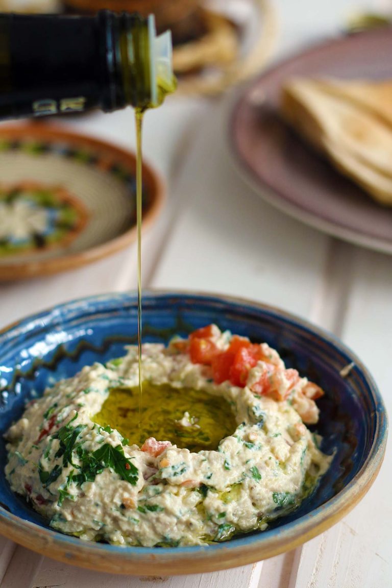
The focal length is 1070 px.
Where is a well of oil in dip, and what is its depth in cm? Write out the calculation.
Location: (169, 416)
Edges: (101, 409), (236, 422)
Span in the image = √((236 - 101)² + (422 - 409)²) = 136 px
Actual span ≈ 6.3 cm
Depth = focal length × actual span / span in the image = 1070 × 6.3 / 136 = 49.6 cm
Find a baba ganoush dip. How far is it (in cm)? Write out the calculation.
Location: (163, 468)
Edges: (5, 471), (315, 421)
Span in the image = √((315 - 5)² + (471 - 421)²) = 314 px
Actual span ≈ 13.8 cm
Depth = focal length × actual span / span in the image = 1070 × 13.8 / 314 = 47.0 cm
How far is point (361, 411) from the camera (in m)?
0.500
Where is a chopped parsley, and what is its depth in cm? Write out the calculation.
Location: (104, 462)
Edges: (81, 463), (137, 468)
Span in the image = √((137 - 81)² + (468 - 463)²) = 56 px
Actual span ≈ 2.4 cm
Depth = focal length × actual span / span in the image = 1070 × 2.4 / 56 = 45.9 cm
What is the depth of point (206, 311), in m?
0.563
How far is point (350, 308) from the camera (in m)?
0.642
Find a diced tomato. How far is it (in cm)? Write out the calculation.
Location: (276, 383)
Edges: (251, 390), (298, 377)
Span in the image = √((298 - 251)² + (390 - 377)²) = 49 px
Actual span ≈ 2.3 cm
Depth = focal length × actual span / span in the image = 1070 × 2.3 / 49 = 50.2 cm
